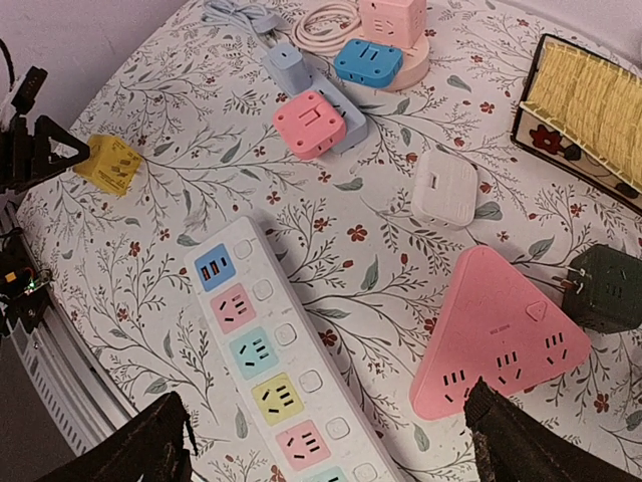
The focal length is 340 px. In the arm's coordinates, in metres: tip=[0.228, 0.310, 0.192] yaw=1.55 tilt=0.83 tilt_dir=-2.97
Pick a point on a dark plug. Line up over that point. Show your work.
Dark plug: at (604, 287)
Going straight down, the gripper lands at: (373, 381)
Gap right in the picture ≈ 0.183 m
Gap up in the picture ≈ 0.047 m
Picture right, in the arm's axes = (cos(yaw), sin(yaw)) = (cos(1.55), sin(1.55)) = (0.021, 1.000)
Picture up, in the arm's axes = (-sin(yaw), cos(yaw)) = (-1.000, 0.021)
Move = gap right × picture right + gap up × picture up = 0.183 × (0.021, 1.000) + 0.047 × (-1.000, 0.021) = (-0.043, 0.184) m
New position = tip + move = (0.228, 0.310) + (-0.043, 0.184) = (0.185, 0.494) m
Distance to move = √((-0.043)² + 0.184²) = 0.189 m
Lined up before moving (within 0.02 m)? 0.189 ≥ 0.02, so no
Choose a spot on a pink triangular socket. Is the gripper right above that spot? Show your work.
Pink triangular socket: at (497, 346)
Going straight down, the gripper lands at: (373, 381)
Gap right in the picture ≈ 0.094 m
Gap up in the picture ≈ 0.019 m
Picture right, in the arm's axes = (cos(yaw), sin(yaw)) = (cos(1.55), sin(1.55)) = (0.021, 1.000)
Picture up, in the arm's axes = (-sin(yaw), cos(yaw)) = (-1.000, 0.021)
Move = gap right × picture right + gap up × picture up = 0.094 × (0.021, 1.000) + 0.019 × (-1.000, 0.021) = (-0.017, 0.094) m
New position = tip + move = (0.228, 0.310) + (-0.017, 0.094) = (0.211, 0.404) m
Distance to move = √((-0.017)² + 0.094²) = 0.096 m
Lined up (within 0.02 m)? 0.096 ≥ 0.02, so no
